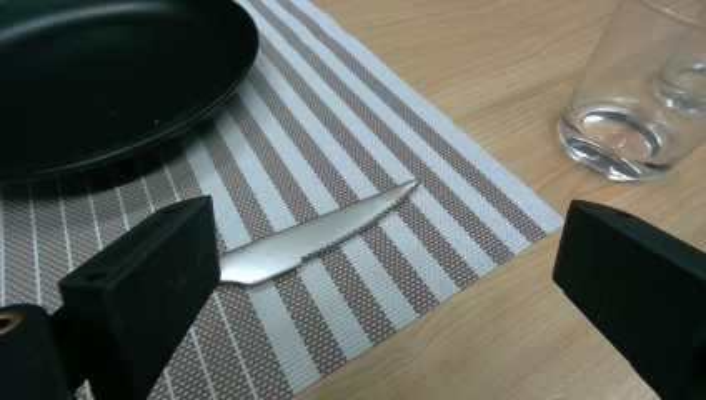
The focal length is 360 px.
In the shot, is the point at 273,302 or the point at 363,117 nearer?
the point at 273,302

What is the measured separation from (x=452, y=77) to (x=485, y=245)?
5.54 inches

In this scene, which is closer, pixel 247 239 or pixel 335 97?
pixel 247 239

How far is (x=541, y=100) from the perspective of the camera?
0.802ft

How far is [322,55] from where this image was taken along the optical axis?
27.1 cm

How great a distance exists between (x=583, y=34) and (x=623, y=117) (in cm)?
17.5

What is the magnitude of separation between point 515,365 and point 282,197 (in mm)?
128

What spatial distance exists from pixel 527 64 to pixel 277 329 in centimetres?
25.9

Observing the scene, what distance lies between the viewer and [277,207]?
0.182 meters

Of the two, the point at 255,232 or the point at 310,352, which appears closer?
the point at 310,352

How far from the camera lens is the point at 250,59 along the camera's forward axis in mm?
219

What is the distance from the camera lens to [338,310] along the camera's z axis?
15.0 cm

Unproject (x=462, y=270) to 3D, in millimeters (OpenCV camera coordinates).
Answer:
(50, 32, 162)

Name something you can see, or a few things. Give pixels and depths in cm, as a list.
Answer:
- striped placemat (367, 157): 20.6 cm
- black plate (109, 75): 23.7 cm
- serrated knife (322, 239): 16.6 cm

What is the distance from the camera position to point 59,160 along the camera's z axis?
6.44 inches

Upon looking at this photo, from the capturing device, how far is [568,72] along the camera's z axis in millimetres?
267

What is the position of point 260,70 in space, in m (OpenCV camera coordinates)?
(-0.065, -0.092, 0.257)

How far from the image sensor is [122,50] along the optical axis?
0.833 ft
